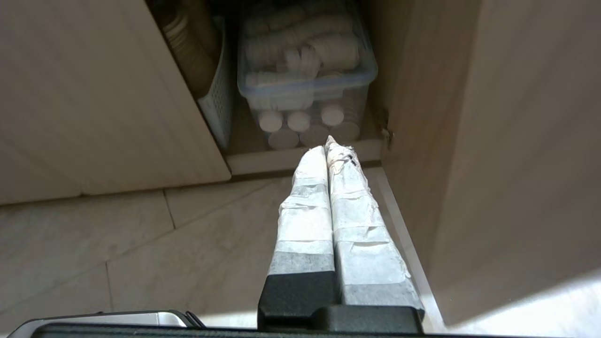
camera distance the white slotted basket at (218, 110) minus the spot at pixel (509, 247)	39.0 centimetres
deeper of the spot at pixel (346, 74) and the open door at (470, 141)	the spot at pixel (346, 74)
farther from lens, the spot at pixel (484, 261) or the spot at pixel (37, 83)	the spot at pixel (37, 83)
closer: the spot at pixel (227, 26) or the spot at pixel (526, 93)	the spot at pixel (526, 93)
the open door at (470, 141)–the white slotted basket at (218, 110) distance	56.7 centimetres
